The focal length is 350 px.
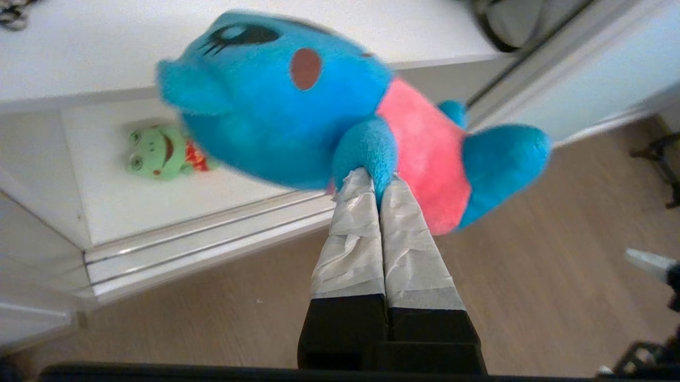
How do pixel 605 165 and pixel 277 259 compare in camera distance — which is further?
pixel 605 165

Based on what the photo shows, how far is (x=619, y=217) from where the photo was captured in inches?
57.10

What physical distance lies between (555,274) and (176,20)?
4.337 feet

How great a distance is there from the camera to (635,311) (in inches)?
49.45

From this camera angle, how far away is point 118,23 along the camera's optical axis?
348 millimetres

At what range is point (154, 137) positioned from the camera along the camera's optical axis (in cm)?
70.7

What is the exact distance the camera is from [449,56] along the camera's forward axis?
21.02 inches

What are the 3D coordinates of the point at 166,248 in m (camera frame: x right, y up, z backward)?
(-0.361, -0.112, -0.719)

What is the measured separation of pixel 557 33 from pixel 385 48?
0.936 feet

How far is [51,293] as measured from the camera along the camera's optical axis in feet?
1.610

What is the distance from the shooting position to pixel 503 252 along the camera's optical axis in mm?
1146

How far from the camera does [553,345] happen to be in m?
1.065

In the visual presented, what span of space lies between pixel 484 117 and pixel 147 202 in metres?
0.708

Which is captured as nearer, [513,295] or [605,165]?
[513,295]

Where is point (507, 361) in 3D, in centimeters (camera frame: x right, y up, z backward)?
(48.4, -48.0, -98.5)

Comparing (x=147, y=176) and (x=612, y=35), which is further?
(x=147, y=176)

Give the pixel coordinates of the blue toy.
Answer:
(297, 106)

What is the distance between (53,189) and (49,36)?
31.5 centimetres
